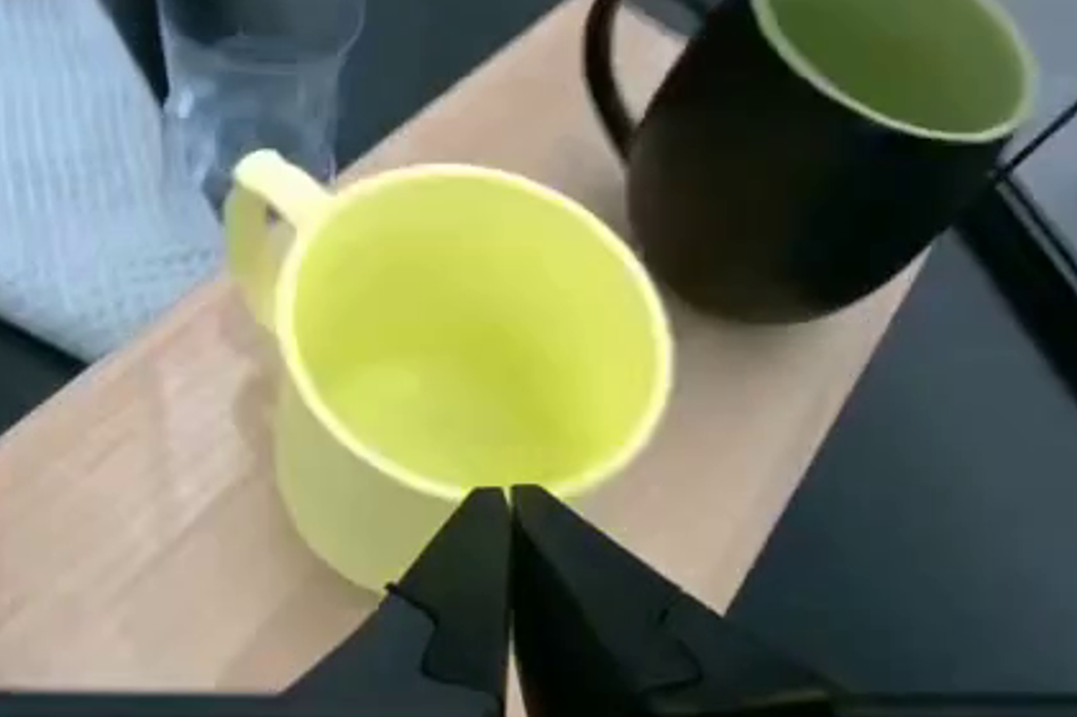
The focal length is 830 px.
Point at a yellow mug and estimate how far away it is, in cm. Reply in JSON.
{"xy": [459, 375], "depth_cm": 25.5}
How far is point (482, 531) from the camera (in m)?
0.088
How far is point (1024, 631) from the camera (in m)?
0.320
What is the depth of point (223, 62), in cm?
28.0
